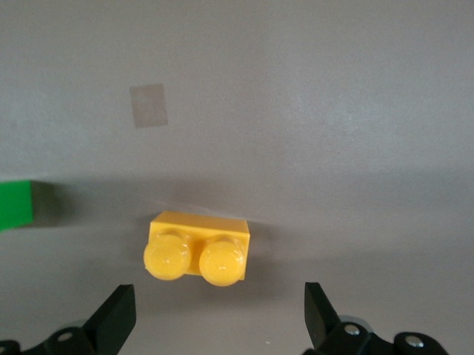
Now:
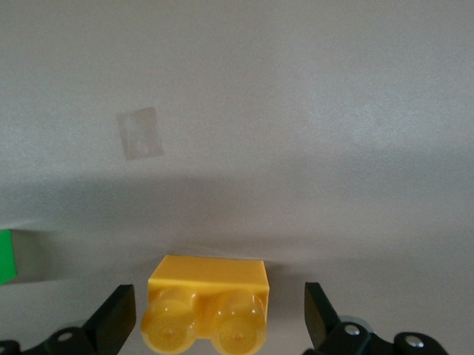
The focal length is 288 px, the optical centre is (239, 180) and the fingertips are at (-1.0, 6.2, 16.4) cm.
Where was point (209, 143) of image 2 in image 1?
[207, 117]
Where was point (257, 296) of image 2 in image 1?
[239, 241]
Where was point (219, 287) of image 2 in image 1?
[209, 232]
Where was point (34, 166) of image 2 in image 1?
[55, 126]
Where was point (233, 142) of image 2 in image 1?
[227, 118]
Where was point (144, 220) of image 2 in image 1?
[147, 180]
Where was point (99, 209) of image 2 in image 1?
[109, 168]
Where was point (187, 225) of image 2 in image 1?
[183, 186]
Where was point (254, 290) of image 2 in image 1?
[237, 236]
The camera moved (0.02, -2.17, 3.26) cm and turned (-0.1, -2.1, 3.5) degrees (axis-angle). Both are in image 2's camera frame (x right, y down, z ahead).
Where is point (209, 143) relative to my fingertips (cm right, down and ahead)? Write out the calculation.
Match in image 1: (207, 117)
Lens distortion: small
With the camera's turn undone = (207, 117) rotated by (0.1, 2.1, -3.5) degrees = (214, 118)
Disparity in y = 118 - 143 = -25 px
Pixels from centre = 118 - 180 = -62 px
Depth = (focal length × move down - pixels from centre × move ahead) / disparity = (288 × (-2.17) - (-62) × 3.26) / (-25) = (-624.96 - (-202.12)) / (-25) = -422.84 / (-25) = 16.9 cm
Right of the camera = (x - centre x) × depth / focal length = (209 - 239) × 16.9 / 288 = -1.8 cm
Down from the camera = (y - centre y) × depth / focal length = (143 - 180) × 16.9 / 288 = -2.2 cm
Offset = (right, down, depth) - fingertips = (-1.8, -2.2, 16.9) - (-1.0, 6.2, 16.4) = (-0.8, -8.4, 0.5) cm
Between the fingers? no
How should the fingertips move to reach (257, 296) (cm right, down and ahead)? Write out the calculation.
Match in image 1: (239, 241)
Lens distortion: small
With the camera's turn undone = (239, 241) rotated by (0.1, 2.1, -3.5) degrees = (253, 240)
Disparity in y = 240 - 296 = -56 px
Pixels from centre = 240 - 180 = 60 px
Depth = (focal length × move down - pixels from centre × move ahead) / disparity = (288 × (-2.17) - 60 × 3.26) / (-56) = (-624.96 - 195.6) / (-56) = -820.56 / (-56) = 14.7 cm
Right of the camera = (x - centre x) × depth / focal length = (257 - 239) × 14.7 / 288 = 0.9 cm
Down from the camera = (y - centre y) × depth / focal length = (296 - 180) × 14.7 / 288 = 5.9 cm
Offset = (right, down, depth) - fingertips = (0.9, 5.9, 14.7) - (-1.0, 6.2, 16.4) = (1.9, -0.3, -1.7) cm
Between the fingers? yes
